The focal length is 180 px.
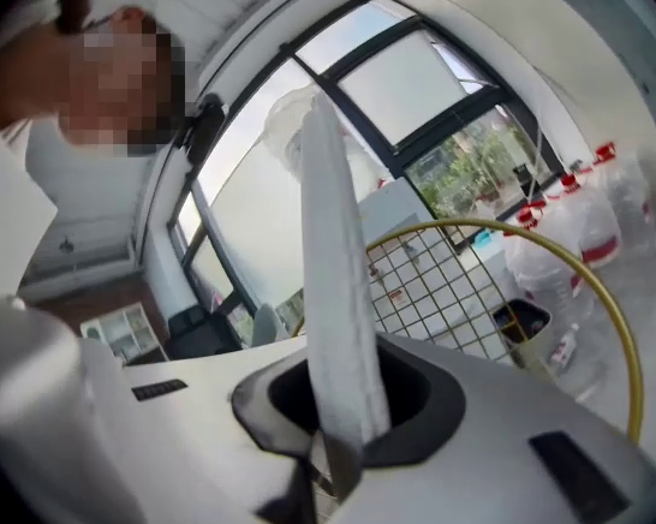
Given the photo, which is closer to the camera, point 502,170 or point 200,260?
point 502,170

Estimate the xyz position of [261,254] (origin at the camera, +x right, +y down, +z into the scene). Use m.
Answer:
(-0.595, -0.064, 1.589)

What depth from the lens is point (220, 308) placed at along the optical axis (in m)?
2.015

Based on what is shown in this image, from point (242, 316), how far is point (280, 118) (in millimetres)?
1951

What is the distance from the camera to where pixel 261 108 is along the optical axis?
123.2 centimetres

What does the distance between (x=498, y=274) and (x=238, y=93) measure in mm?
2363

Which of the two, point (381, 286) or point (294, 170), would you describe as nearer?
point (381, 286)

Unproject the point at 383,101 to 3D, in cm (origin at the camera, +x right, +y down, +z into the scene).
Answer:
(33.6, -104.1, 87.7)

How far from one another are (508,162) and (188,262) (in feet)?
10.950

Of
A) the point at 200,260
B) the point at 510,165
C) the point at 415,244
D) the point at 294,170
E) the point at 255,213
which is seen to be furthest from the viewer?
the point at 200,260

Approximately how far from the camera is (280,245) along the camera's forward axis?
1477 mm

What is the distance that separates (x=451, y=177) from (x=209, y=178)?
7.290 ft

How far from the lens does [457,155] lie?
83.1 centimetres

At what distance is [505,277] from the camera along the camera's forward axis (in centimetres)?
54.6

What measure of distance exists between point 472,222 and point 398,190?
0.219m

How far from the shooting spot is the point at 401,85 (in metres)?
0.803

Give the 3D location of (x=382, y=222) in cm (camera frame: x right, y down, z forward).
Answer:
(13.2, -9.5, 41.8)

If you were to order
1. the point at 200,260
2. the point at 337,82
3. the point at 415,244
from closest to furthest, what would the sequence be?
1. the point at 415,244
2. the point at 337,82
3. the point at 200,260

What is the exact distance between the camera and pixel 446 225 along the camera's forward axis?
0.253 meters

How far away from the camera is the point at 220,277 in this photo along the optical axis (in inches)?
76.82

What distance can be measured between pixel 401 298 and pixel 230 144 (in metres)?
1.963

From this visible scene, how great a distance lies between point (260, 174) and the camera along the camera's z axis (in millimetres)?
1383

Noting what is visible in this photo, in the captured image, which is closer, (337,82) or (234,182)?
(337,82)
